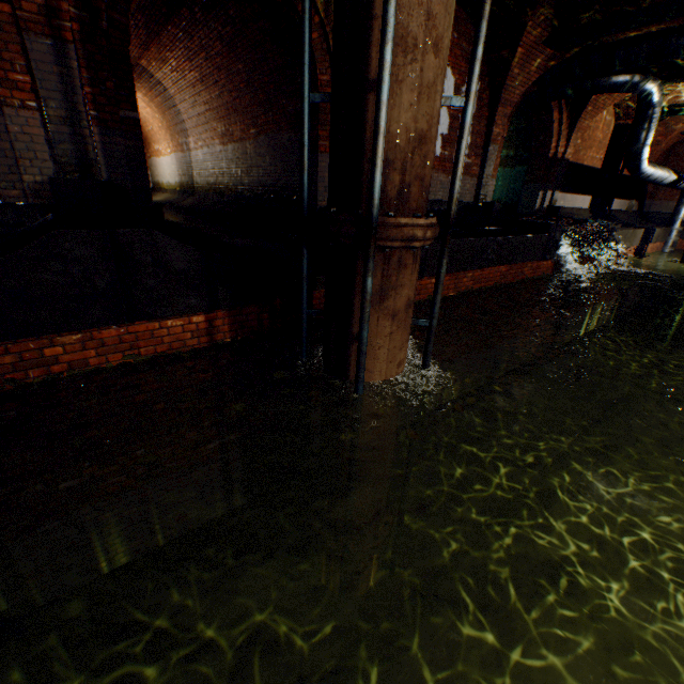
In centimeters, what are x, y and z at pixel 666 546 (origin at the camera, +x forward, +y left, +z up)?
(678, -643, -406)

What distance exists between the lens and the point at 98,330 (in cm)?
370

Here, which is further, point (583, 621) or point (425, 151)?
point (583, 621)

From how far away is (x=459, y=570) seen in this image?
235 inches

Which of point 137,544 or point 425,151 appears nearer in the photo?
point 425,151

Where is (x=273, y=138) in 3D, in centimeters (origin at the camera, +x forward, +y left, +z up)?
(945, 191, 563)

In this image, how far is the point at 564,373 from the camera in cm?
1219

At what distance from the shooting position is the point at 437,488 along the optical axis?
287 inches

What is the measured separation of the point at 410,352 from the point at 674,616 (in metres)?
6.10

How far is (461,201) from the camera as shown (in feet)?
32.9

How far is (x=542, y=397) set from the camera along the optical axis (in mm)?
10711

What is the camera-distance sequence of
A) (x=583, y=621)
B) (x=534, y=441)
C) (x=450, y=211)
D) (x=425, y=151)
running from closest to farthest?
1. (x=425, y=151)
2. (x=450, y=211)
3. (x=583, y=621)
4. (x=534, y=441)

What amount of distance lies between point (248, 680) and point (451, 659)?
2.82 meters

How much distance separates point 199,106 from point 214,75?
2.54 m

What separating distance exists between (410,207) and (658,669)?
7.17 meters

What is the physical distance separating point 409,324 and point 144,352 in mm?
3133

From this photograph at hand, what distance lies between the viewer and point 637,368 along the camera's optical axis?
13.7 meters

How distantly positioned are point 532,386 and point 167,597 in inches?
428

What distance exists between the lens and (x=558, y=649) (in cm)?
506

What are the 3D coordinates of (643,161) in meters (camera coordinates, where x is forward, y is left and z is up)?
(10.90, -9.62, 5.74)

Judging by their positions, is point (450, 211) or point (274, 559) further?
point (274, 559)

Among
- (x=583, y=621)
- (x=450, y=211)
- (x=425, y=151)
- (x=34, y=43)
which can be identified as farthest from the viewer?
(x=583, y=621)

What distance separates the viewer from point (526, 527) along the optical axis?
6859 mm
